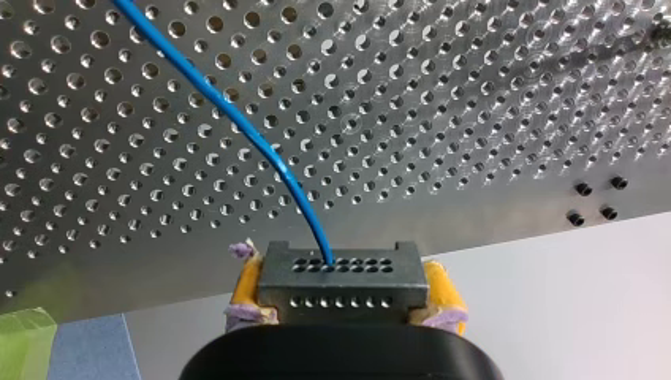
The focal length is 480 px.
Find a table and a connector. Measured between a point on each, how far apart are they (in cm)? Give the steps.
Table: at (492, 119), depth ≈ 32.2 cm
Connector: at (341, 277), depth ≈ 12.5 cm
Difference in the image plane ≈ 12.9 cm
Depth difference = 32.2 − 12.5 = 19.7 cm
Distance = √(difference in the image plane² + depth difference²) = √(12.9² + 19.7²) = 23.5 cm
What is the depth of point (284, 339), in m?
0.087
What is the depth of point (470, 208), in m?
0.364
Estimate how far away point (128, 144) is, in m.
0.287
